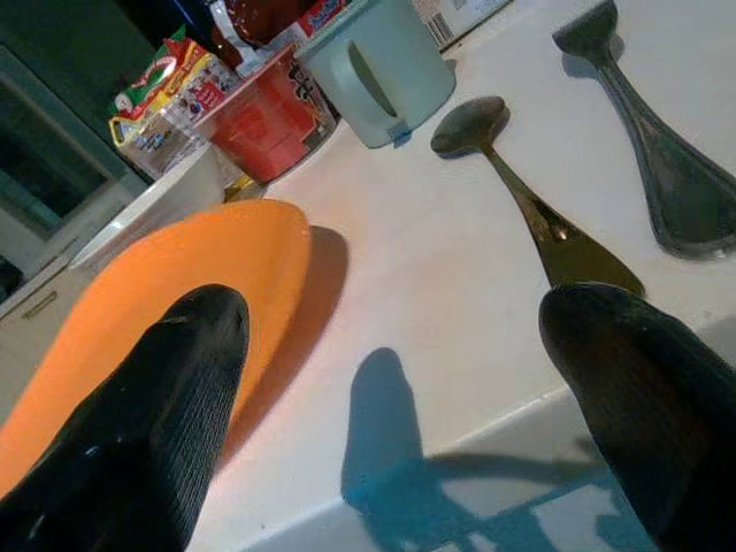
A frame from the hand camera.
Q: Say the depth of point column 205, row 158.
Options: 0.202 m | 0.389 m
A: 0.389 m
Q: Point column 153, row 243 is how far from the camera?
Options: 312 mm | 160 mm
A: 312 mm
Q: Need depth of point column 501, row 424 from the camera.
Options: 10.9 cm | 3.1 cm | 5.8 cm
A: 10.9 cm
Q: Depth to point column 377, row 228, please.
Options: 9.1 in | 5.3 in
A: 9.1 in
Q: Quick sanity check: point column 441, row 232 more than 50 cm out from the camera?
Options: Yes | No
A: No
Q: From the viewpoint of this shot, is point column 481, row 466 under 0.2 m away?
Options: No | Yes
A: Yes
